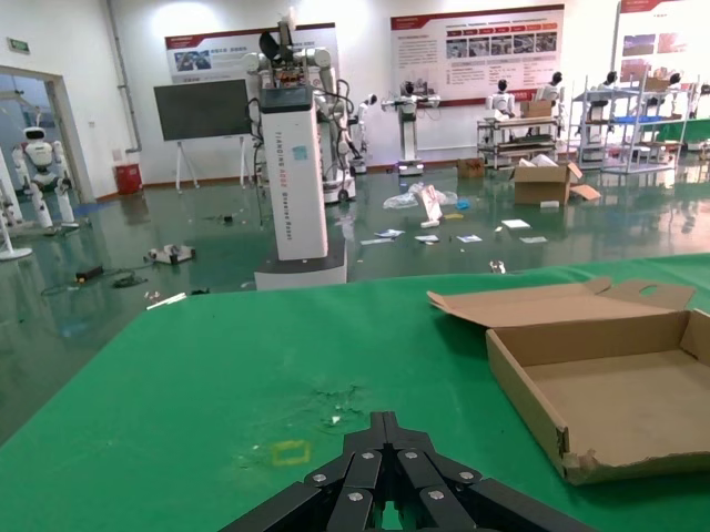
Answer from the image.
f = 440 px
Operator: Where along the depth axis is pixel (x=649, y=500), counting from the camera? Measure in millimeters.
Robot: 324 millimeters.
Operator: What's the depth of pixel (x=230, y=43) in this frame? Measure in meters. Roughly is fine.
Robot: 5.87 meters.
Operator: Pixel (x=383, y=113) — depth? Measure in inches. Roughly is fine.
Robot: 241 inches.
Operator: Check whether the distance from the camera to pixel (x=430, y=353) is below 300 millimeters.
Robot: No.
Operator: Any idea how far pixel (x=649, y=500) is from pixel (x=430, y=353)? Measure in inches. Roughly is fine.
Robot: 11 inches.
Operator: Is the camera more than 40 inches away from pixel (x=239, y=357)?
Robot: No.
